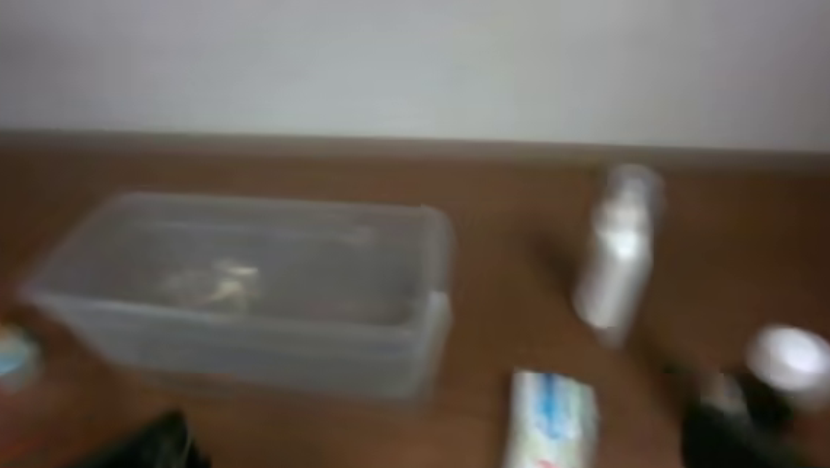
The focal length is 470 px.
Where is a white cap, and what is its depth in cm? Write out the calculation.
Position in the image: (794, 362)
Opposite edges: (777, 391), (820, 337)
Apparent size = √((820 - 777)² + (391 - 337)²) = 69 px
Real size ≈ 3.8 cm
Distance from the camera = focal length · real size / apparent size = 470 · 3.8 / 69 = 25.9 cm
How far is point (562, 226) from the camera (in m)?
0.52
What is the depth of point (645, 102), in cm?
57.8
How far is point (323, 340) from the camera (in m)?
0.33
